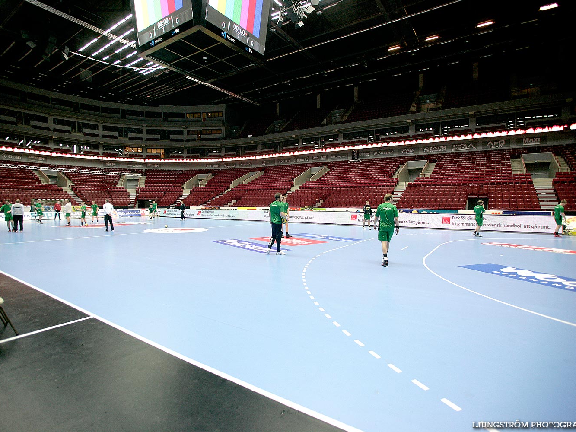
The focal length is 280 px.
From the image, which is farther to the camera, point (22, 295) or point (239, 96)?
point (239, 96)

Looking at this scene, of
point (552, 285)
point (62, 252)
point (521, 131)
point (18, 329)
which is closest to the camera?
point (18, 329)

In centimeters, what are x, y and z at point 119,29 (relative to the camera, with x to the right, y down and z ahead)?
(-1074, -1187, 1743)

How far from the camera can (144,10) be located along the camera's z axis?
701 centimetres

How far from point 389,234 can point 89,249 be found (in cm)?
872

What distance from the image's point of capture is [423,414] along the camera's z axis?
1.94 meters

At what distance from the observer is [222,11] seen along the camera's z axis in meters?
6.44

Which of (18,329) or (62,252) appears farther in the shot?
(62,252)

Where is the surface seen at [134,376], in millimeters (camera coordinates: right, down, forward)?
(-1278, 1337, 2283)

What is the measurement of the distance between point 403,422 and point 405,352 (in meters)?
1.04

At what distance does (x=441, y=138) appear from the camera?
2575cm

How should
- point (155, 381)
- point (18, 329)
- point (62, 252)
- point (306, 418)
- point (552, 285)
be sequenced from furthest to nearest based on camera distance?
1. point (62, 252)
2. point (552, 285)
3. point (18, 329)
4. point (155, 381)
5. point (306, 418)

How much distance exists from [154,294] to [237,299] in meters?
1.36

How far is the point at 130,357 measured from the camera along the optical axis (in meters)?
2.59

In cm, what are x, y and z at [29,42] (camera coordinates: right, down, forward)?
(-1693, -1130, 1767)

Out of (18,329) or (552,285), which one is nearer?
(18,329)

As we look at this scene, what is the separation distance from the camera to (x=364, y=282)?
5.38m

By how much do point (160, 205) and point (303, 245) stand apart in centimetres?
2979

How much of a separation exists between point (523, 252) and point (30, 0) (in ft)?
78.9

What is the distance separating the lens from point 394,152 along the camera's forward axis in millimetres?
29464

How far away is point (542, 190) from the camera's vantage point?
19826 mm

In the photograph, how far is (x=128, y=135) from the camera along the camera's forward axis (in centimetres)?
3842

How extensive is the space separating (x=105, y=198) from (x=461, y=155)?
3698 centimetres
